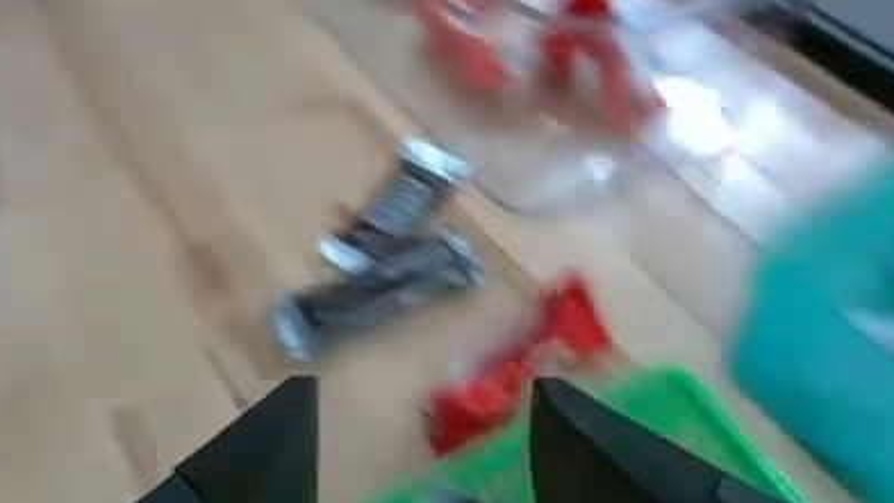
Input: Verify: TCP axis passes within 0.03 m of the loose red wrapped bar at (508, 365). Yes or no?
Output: No
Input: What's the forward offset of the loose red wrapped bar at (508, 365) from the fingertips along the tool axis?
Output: Approx. 5.8 in
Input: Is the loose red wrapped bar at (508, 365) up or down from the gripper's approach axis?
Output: Down
